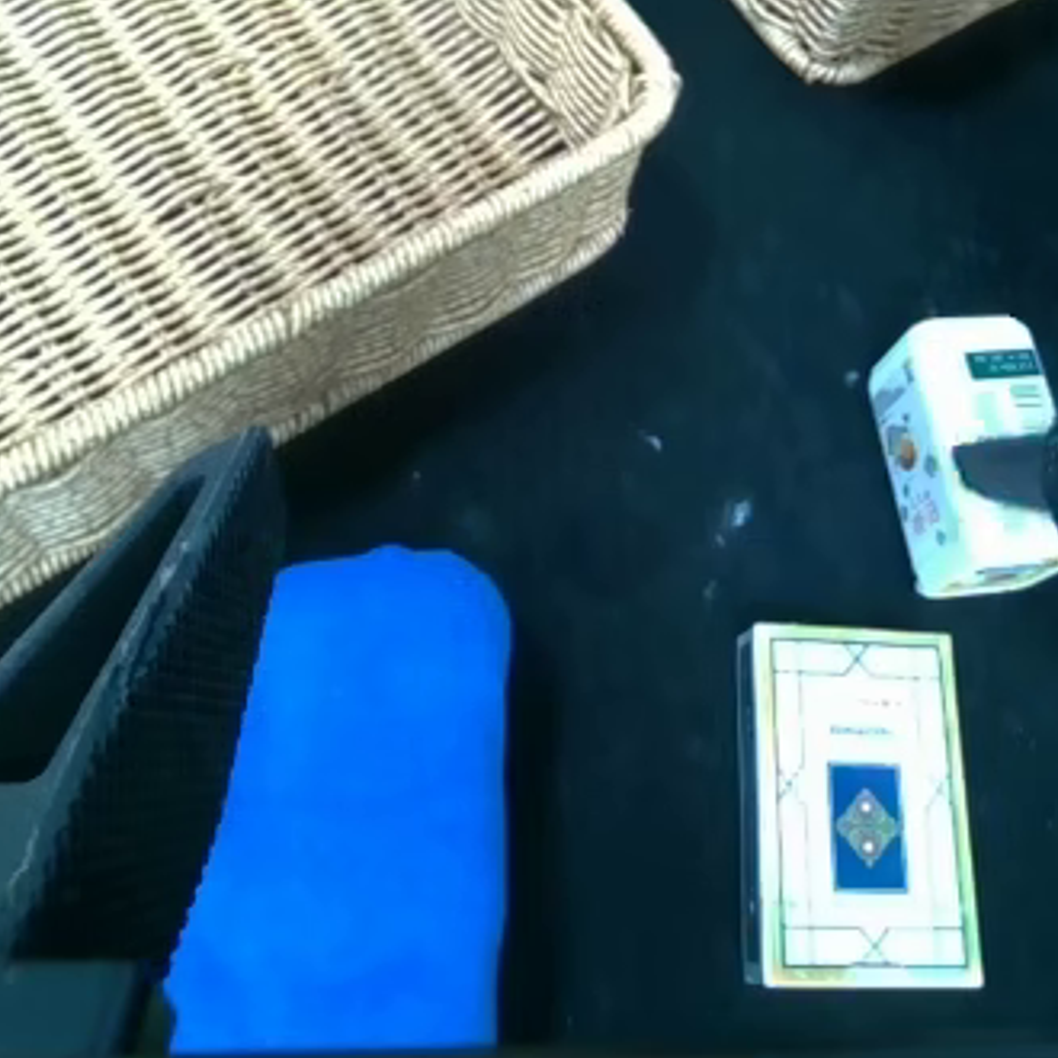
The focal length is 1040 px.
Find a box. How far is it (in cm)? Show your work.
Pixel: (860, 896)
Edges: (856, 631), (864, 986)
Apparent span = √((864 - 856)² + (986 - 631)²) = 355 px
Real span ≈ 9.3 cm
Depth = focal length × real span / apparent span = 1040 × 9.3 / 355 = 27.2 cm
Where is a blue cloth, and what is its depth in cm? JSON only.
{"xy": [338, 947], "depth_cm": 22.2}
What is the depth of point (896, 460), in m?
0.327
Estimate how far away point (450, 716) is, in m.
0.243
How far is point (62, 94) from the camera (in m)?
0.335
